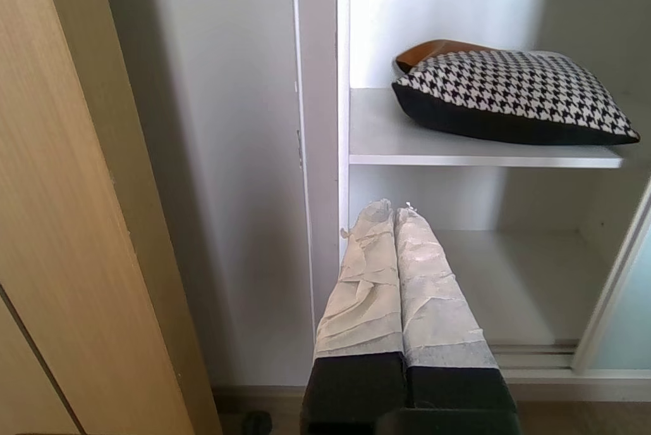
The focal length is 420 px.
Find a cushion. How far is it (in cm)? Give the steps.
Location: (514, 95)
Opposite edges: (391, 87), (616, 104)
Span in pixels = √((616 - 391)² + (104 - 87)²) = 226 px
Physical span ≈ 38.3 cm
Depth = focal length · physical span / span in pixels = 420 · 38.3 / 226 = 71.2 cm
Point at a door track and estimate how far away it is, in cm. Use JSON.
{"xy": [533, 354], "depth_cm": 92.2}
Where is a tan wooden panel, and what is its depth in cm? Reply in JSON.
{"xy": [40, 222], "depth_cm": 30.4}
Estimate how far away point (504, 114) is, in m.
0.703
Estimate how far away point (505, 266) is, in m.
1.155
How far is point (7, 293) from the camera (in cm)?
36.0
